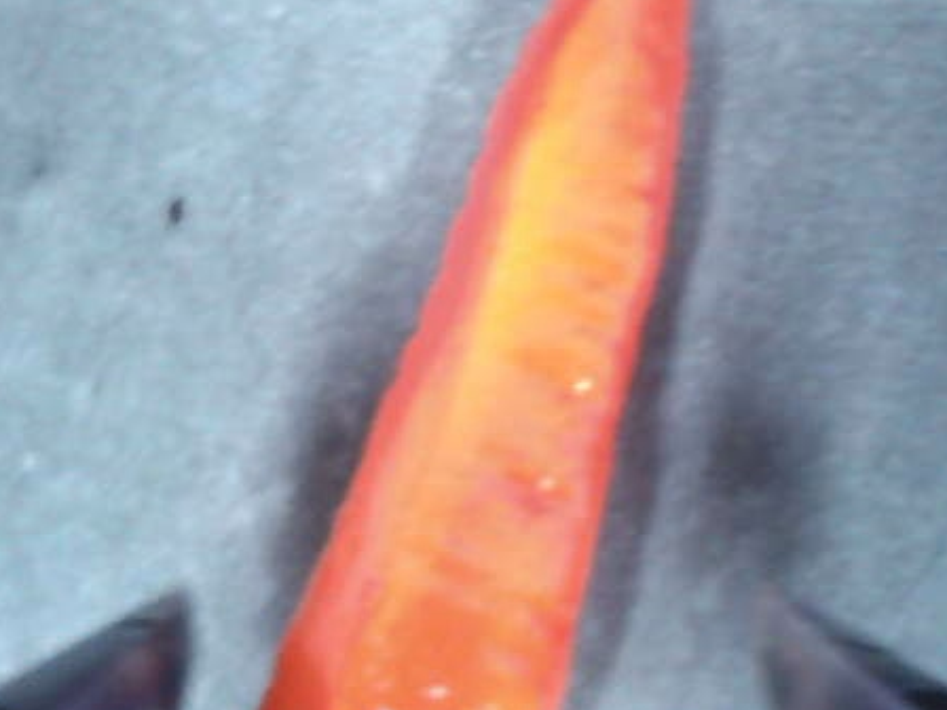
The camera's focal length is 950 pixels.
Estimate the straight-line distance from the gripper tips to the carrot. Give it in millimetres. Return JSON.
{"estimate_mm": 22}
